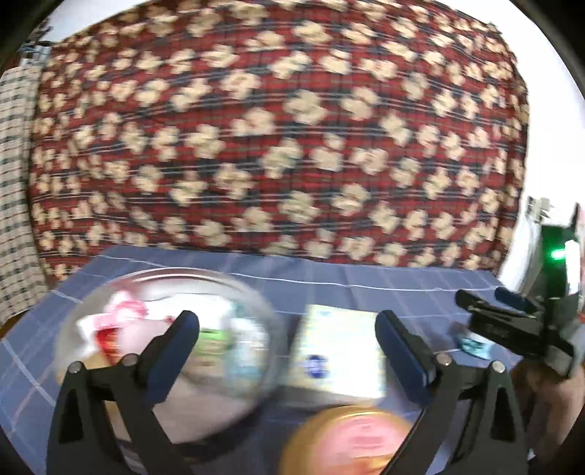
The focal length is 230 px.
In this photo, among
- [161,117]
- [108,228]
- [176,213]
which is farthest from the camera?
[108,228]

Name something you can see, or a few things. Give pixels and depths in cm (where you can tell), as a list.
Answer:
- clear bowl (110, 292)
- round gold-rimmed lid (351, 442)
- pale flat packet (340, 351): 20.5 cm

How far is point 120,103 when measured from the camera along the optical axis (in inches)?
13.16

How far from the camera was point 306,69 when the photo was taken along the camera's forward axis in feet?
1.100

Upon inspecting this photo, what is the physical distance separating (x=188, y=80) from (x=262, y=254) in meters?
0.436

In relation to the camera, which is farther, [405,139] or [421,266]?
[421,266]

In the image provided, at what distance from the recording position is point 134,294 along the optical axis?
0.286 m

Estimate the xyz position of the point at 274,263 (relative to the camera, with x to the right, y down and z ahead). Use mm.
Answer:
(-26, 29, 489)

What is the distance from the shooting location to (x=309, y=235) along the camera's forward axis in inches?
19.47

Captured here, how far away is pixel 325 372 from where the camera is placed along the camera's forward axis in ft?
0.597

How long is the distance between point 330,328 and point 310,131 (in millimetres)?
350

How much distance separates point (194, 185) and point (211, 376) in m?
0.376

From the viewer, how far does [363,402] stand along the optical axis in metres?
0.158

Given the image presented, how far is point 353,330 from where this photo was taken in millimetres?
233

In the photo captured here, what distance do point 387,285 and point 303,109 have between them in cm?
39.5

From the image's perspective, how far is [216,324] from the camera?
289 mm

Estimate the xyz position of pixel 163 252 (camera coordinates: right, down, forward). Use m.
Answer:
(-0.305, 0.006, 0.496)

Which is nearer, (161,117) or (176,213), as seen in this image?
(161,117)
